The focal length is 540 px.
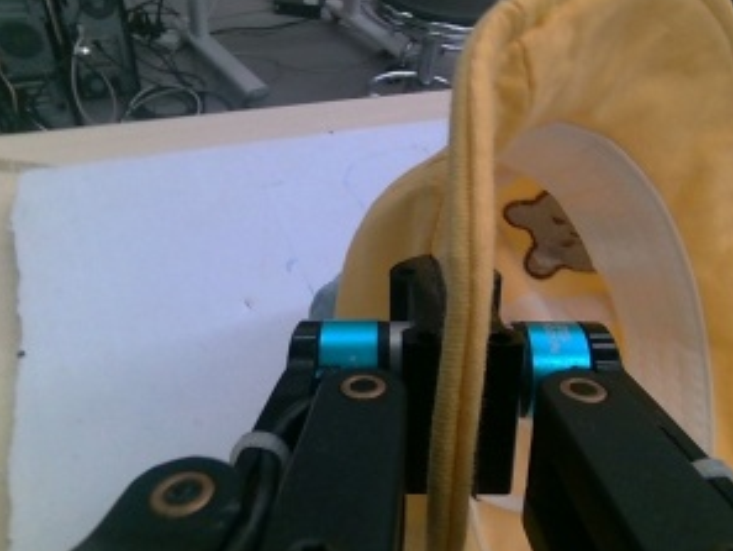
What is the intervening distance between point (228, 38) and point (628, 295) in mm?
1953

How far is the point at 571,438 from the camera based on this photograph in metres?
0.06

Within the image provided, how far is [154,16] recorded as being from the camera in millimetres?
1811

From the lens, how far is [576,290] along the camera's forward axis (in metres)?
0.19

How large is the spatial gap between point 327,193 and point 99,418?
178 mm

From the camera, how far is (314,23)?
2035mm

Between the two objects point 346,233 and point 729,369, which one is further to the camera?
point 346,233

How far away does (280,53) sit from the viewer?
1.84 m

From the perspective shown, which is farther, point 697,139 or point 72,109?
point 72,109

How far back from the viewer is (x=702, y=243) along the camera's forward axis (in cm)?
16.9

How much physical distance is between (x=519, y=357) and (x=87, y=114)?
150.5cm

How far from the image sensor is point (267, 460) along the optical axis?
6.6 cm

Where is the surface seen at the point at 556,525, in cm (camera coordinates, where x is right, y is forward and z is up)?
(2.5, 7.0, -3.3)

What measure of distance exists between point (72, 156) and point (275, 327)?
0.671ft

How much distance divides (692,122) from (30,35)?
4.526 ft

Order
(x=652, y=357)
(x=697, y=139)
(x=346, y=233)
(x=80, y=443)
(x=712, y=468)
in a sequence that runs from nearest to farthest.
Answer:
1. (x=712, y=468)
2. (x=697, y=139)
3. (x=652, y=357)
4. (x=80, y=443)
5. (x=346, y=233)

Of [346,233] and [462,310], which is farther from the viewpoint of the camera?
[346,233]

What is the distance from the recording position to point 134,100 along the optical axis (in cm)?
144.5

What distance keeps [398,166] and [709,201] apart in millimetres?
220

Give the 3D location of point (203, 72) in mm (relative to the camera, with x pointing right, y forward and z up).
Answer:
(-499, 1663, 622)

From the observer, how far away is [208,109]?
1.52 meters

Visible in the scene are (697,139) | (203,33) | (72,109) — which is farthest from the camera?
(203,33)

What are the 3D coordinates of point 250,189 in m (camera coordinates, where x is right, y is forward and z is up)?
(-0.070, 0.326, 0.052)
